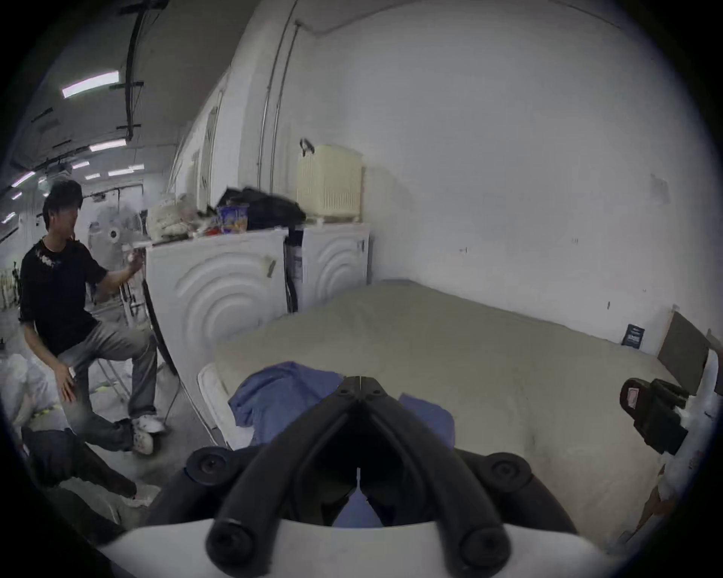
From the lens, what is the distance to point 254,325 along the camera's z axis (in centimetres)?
81.5

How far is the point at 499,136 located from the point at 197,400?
1995mm

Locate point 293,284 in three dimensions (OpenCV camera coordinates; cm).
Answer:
(-34.4, -2.8, 103.4)

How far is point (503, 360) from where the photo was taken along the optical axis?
587 millimetres

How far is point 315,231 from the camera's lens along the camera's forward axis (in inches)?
38.34

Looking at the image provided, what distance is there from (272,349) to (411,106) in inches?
63.55

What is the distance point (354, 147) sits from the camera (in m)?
1.40

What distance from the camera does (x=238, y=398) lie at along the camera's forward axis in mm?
402

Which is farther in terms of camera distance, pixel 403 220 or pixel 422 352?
pixel 403 220

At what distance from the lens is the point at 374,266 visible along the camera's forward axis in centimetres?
156.4

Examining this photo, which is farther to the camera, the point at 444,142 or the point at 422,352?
the point at 444,142

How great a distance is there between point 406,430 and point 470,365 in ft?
2.03

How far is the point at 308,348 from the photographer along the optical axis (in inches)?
24.80

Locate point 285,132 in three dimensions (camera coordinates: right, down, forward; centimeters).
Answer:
(-66.9, -138.0, 146.6)

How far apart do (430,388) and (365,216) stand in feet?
4.25

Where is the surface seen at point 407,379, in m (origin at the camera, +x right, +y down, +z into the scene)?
(0.121, 0.236, 0.527)

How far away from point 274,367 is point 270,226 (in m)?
0.59

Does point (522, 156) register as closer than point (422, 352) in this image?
No

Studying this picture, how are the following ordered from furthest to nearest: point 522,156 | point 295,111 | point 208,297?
point 295,111
point 522,156
point 208,297

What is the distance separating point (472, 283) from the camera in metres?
1.17

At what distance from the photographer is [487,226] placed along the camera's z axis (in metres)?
1.04

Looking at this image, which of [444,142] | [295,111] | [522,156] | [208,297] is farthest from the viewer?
[295,111]

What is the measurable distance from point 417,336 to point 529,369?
417 mm
